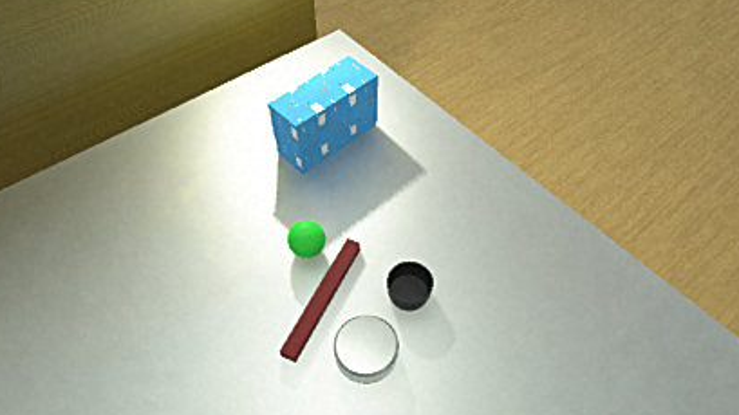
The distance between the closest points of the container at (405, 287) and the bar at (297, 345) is 6.2 cm.
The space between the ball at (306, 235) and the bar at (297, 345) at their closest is 2.2 cm.
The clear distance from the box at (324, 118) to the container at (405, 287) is 24.5 cm.
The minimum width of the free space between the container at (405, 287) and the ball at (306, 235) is 10.6 cm.
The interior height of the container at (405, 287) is 3.3 cm.
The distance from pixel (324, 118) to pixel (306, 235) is 20.1 cm.
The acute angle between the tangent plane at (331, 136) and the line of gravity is 0°.
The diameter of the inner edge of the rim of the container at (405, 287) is 6.3 cm.
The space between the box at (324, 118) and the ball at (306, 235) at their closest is 12.0 cm.
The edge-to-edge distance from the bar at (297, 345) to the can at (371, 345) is 3.6 cm.
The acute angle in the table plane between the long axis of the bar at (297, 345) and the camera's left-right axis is 65°.
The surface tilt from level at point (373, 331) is 0°.
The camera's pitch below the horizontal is 53°.
